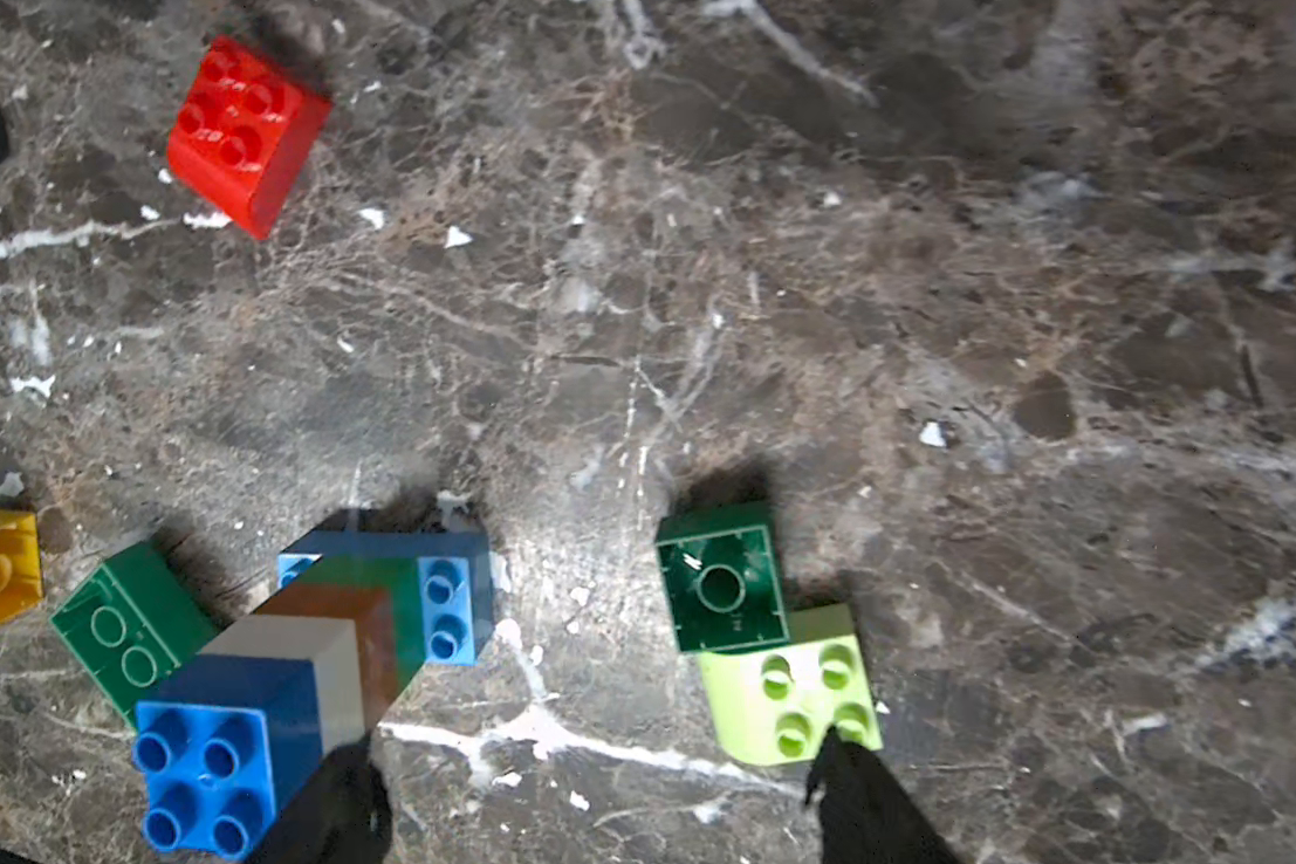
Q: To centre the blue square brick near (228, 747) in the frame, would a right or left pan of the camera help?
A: left
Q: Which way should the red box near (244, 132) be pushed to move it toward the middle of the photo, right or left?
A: right
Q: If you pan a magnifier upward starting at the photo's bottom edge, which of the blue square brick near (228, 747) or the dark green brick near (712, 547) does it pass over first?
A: the blue square brick
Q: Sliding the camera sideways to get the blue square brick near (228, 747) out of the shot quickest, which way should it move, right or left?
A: right
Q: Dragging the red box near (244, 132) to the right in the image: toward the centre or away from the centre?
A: toward the centre
